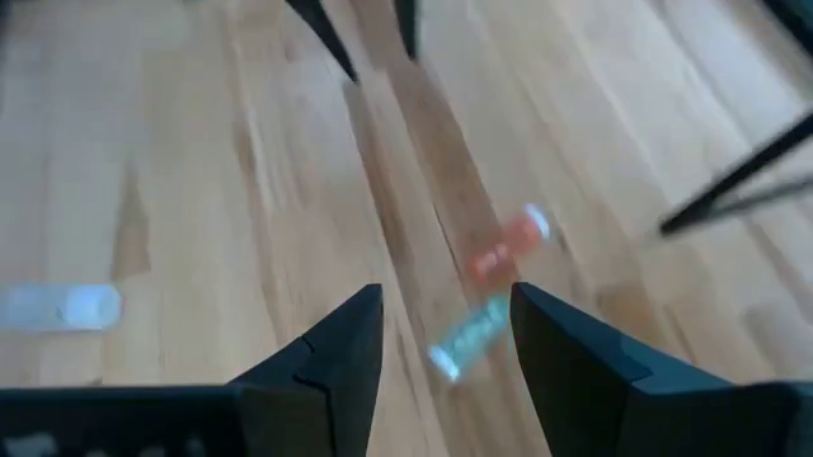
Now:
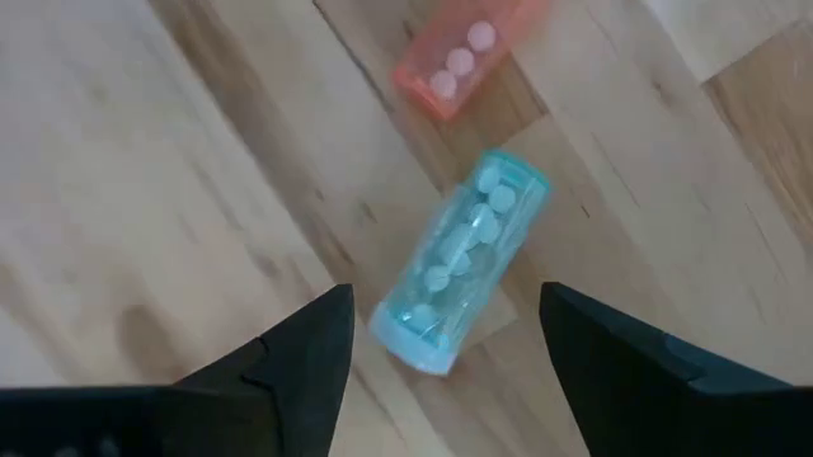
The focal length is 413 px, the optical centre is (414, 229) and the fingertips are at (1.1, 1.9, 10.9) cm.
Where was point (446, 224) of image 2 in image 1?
[469, 320]
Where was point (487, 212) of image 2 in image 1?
[487, 322]
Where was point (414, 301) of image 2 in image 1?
[448, 350]
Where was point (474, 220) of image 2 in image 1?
[481, 323]
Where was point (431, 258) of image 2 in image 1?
[458, 332]
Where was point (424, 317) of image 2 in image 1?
[450, 355]
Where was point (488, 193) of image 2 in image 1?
[490, 313]
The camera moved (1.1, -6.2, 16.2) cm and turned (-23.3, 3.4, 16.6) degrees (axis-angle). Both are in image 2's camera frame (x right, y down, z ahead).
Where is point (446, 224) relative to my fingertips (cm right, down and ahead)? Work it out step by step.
Match in image 1: (469, 320)
Lens distortion: small
Corrected for the turn = (469, 320) rotated by (23.3, -3.4, -16.6) degrees = (443, 136)
Parallax in y = 136 − 224 = -88 px
Pixels from centre = 136 − 229 = -93 px
Depth = (focal length × move down − pixels from centre × move ahead) ÷ parallax = (413 × (-6.2) − (-93) × 16.2) ÷ (-88) = (-2560.6 − (-1506.6)) ÷ (-88) = -1054 ÷ (-88) = 12.0 cm
Right of the camera = (x − centre x) × depth ÷ focal length = (446 − 414) × 12.0 ÷ 413 = 0.9 cm
Down from the camera = (y − centre y) × depth ÷ focal length = (224 − 229) × 12.0 ÷ 413 = -0.1 cm
From the fingertips = (right, down, depth) − fingertips = (0.9, -0.1, 12.0) − (1.1, 1.9, 10.9) = (-0.2, -2.0, 1.1) cm
Between the fingers? no
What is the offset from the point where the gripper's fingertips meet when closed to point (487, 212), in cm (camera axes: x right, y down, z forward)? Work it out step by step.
Match in image 1: (487, 322)
Lens distortion: small
Corrected for the turn = (487, 322) rotated by (23.3, -3.4, -16.6) degrees = (461, 133)
Parallax in y = 133 − 212 = -79 px
Pixels from centre = 133 − 229 = -96 px
Depth = (focal length × move down − pixels from centre × move ahead) ÷ parallax = (413 × (-6.2) − (-96) × 16.2) ÷ (-79) = (-2560.6 − (-1555.2)) ÷ (-79) = -1005.4 ÷ (-79) = 12.7 cm
Right of the camera = (x − centre x) × depth ÷ focal length = (487 − 414) × 12.7 ÷ 413 = 2.2 cm
Down from the camera = (y − centre y) × depth ÷ focal length = (212 − 229) × 12.7 ÷ 413 = -0.5 cm
From the fingertips = (right, down, depth) − fingertips = (2.2, -0.5, 12.7) − (1.1, 1.9, 10.9) = (1.1, -2.4, 1.8) cm
Between the fingers? no
